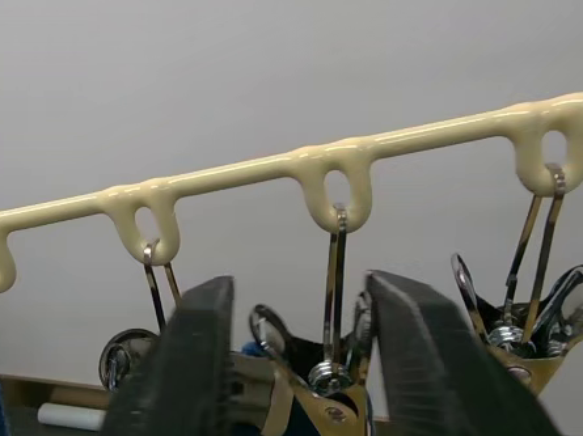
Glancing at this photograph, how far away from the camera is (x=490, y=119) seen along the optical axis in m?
0.137

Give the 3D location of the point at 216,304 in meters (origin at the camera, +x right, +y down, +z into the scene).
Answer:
(-0.013, 0.014, 0.085)

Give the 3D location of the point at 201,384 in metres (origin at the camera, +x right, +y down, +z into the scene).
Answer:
(-0.012, 0.022, 0.067)

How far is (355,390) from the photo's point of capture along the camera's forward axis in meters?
0.132

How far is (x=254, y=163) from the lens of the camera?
13.9cm

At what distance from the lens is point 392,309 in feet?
0.303

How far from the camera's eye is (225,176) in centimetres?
14.2

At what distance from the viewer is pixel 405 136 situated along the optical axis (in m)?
0.139

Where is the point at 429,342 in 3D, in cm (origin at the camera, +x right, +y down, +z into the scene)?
(2.0, 1.8, 7.4)

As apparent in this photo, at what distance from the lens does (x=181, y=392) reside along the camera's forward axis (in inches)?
2.59

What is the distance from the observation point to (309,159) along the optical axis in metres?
0.135

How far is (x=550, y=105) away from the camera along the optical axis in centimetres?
13.4
